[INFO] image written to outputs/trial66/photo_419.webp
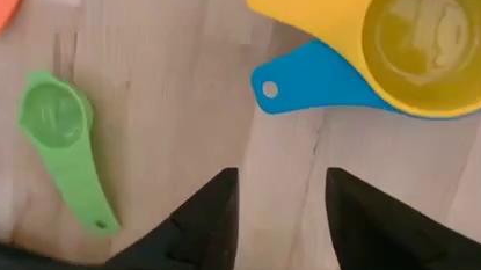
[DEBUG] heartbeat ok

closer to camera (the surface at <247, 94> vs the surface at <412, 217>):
the surface at <412, 217>
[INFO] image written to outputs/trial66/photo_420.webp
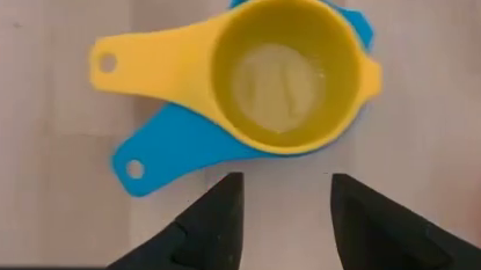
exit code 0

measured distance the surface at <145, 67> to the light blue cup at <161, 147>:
4 cm
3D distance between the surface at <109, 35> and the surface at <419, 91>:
20 cm
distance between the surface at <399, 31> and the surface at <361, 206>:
19 cm
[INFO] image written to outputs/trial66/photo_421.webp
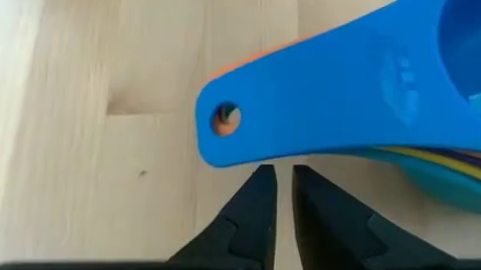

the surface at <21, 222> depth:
17 cm
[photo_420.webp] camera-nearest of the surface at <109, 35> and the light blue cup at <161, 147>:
the light blue cup at <161, 147>
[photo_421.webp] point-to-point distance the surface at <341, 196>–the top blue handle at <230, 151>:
3 cm
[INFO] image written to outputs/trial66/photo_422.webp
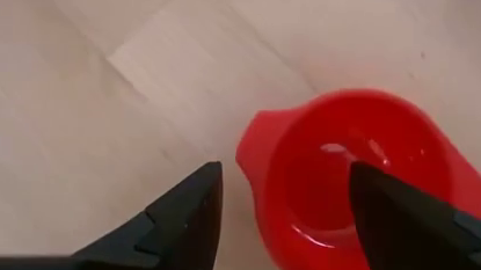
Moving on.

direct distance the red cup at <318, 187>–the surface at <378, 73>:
5 cm
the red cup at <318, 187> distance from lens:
13 cm
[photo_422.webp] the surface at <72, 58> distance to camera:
14 cm
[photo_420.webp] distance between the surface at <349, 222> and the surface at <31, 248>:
21 cm
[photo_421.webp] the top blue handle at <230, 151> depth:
10 cm
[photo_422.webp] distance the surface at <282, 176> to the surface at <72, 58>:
9 cm
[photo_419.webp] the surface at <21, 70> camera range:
29 cm
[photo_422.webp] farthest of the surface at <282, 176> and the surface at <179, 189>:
the surface at <282, 176>
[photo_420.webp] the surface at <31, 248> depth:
22 cm
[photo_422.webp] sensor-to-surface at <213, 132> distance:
13 cm
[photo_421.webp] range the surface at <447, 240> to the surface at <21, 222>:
18 cm
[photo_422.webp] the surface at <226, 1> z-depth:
14 cm
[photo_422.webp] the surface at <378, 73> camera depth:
14 cm
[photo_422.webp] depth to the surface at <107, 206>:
13 cm
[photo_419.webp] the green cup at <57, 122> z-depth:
26 cm
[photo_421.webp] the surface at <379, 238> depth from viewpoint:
6 cm
